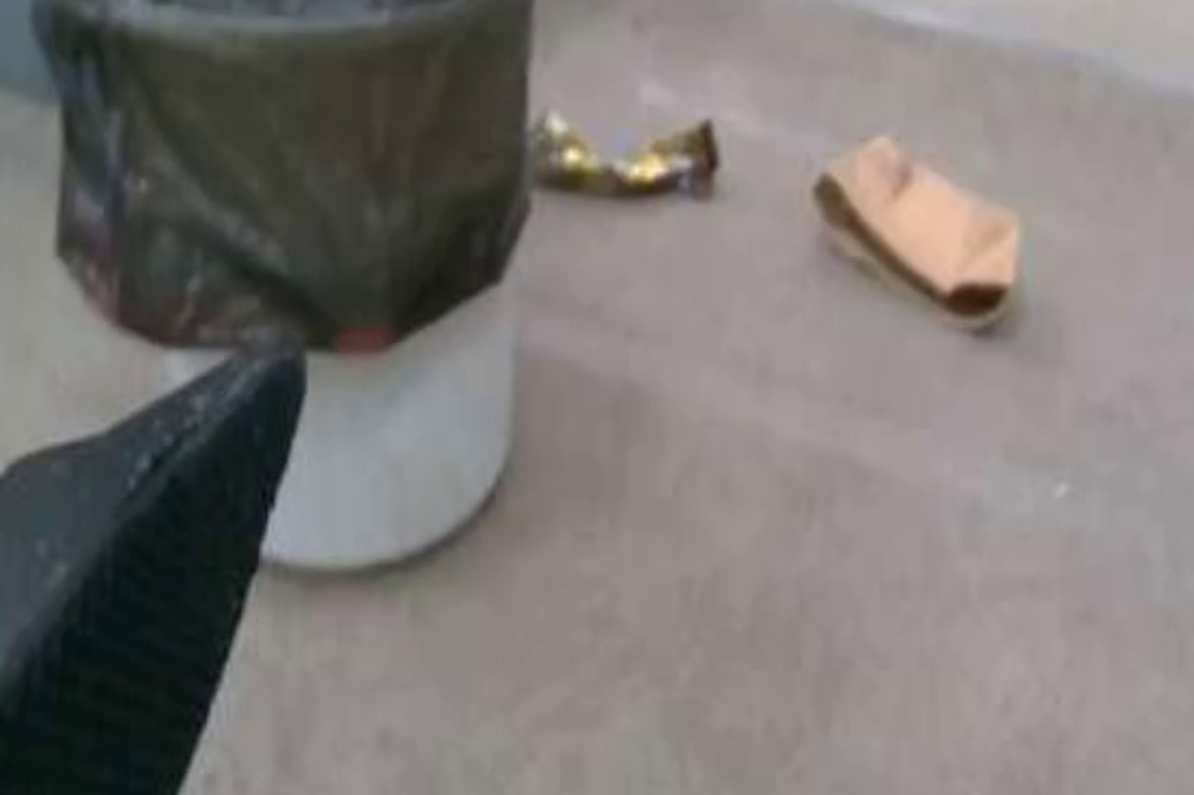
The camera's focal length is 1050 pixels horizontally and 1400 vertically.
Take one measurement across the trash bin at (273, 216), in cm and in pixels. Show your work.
Physical size ≈ 20.7 cm
Edges: (59, 216), (524, 216)
Apparent size = 524 - 59 = 465 px
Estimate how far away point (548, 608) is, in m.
0.562
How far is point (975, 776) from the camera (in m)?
0.501
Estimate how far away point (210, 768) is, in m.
0.466
